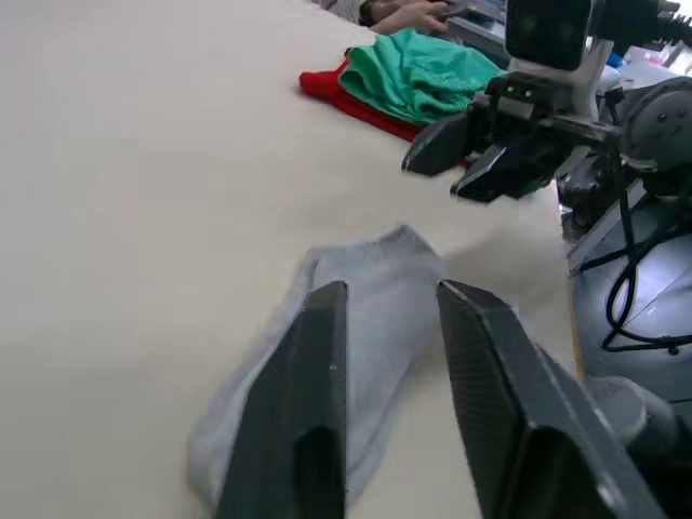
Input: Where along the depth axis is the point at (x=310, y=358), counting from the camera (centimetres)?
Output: 6.8 centimetres
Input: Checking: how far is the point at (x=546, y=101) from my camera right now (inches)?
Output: 8.9 inches
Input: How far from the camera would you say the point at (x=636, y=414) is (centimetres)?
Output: 33.8 centimetres
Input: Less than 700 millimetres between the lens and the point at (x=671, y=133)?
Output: Yes
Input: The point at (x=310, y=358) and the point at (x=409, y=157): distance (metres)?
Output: 0.163 metres
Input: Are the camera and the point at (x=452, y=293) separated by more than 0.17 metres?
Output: No
